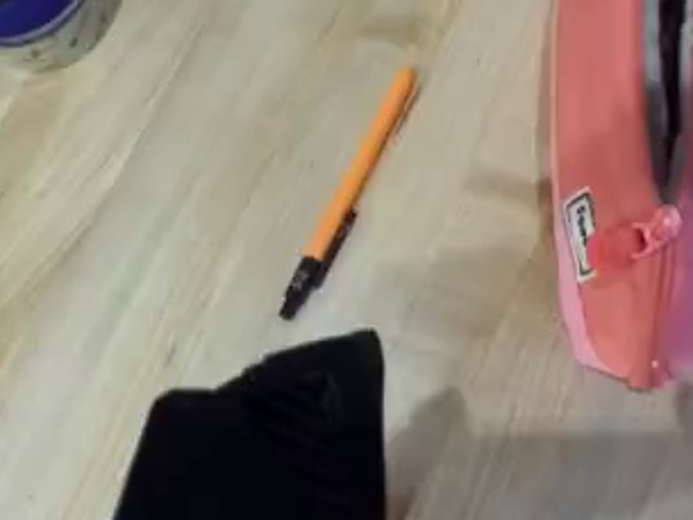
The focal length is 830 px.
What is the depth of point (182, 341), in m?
0.426
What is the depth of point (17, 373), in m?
0.443
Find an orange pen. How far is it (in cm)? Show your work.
Pixel: (351, 185)
Endpoints: (284, 320), (414, 70)
Apparent span = sqrt((414 - 284)**2 + (320 - 70)**2) = 282 px
Actual span ~ 14.6 cm
Depth = focal length * actual span / apparent span = 830 * 14.6 / 282 = 43.0 cm
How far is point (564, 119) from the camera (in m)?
0.354
